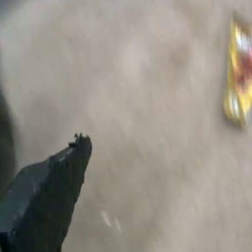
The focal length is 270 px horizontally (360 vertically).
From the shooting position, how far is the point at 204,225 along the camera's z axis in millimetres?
384

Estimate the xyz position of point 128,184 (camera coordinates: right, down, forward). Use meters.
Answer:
(0.006, 0.072, 0.439)

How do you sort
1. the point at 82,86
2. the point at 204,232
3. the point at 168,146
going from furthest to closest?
the point at 82,86 → the point at 168,146 → the point at 204,232

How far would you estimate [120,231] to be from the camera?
407 mm

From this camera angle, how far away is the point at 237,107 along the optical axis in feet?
1.487

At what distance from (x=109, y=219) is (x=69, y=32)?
1.129ft

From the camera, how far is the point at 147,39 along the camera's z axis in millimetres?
578

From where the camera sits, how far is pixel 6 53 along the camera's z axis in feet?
2.041

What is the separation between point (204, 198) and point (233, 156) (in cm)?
7.7

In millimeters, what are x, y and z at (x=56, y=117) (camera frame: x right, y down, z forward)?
(-125, -11, 525)

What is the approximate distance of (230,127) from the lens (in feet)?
1.475

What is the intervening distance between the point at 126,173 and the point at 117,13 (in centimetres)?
30.9

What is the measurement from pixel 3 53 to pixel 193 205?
47.1 centimetres

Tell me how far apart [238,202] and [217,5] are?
0.362 metres

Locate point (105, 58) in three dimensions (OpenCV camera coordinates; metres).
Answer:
(-0.038, -0.105, 0.572)

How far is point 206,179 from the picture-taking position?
41.6 centimetres

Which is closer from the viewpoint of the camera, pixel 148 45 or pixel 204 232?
pixel 204 232

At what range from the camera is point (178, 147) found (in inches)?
17.77

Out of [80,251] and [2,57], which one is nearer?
[80,251]

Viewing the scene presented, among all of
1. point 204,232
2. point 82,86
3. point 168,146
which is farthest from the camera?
point 82,86

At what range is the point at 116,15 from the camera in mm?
624

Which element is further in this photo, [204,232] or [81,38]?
[81,38]

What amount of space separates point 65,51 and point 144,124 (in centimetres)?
22.4
